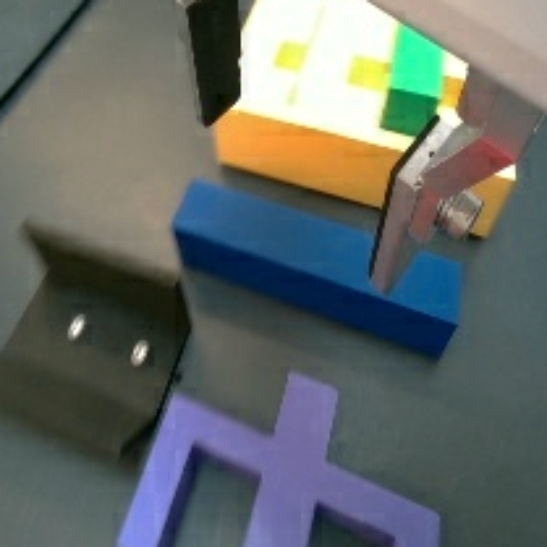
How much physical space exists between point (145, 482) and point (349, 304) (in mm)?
151

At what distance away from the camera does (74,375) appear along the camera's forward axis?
276mm

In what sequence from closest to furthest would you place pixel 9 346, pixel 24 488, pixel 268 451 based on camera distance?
pixel 268 451, pixel 24 488, pixel 9 346

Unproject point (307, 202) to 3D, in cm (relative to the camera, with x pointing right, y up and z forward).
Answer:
(2.9, 4.5, 34.7)

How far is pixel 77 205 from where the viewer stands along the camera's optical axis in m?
0.349

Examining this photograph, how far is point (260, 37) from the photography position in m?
0.359

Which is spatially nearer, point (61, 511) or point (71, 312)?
point (61, 511)

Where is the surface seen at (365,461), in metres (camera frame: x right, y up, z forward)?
(0.057, -0.088, 0.256)

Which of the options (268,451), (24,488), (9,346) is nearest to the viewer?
(268,451)

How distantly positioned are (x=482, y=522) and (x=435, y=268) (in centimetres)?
11.8

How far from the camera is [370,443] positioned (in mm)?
261

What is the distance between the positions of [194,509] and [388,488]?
0.385 feet

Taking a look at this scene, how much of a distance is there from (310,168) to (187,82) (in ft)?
0.554

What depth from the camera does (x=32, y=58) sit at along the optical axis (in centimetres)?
43.0

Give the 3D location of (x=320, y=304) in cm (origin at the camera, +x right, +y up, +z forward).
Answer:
(3.4, -1.7, 29.2)

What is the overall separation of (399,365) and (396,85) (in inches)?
5.82

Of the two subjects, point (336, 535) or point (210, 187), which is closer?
point (336, 535)

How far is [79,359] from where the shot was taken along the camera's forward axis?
281 mm

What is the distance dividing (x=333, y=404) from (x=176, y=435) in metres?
0.092

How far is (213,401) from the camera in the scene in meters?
0.274

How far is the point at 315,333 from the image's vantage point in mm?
294

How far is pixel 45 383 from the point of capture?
261 millimetres
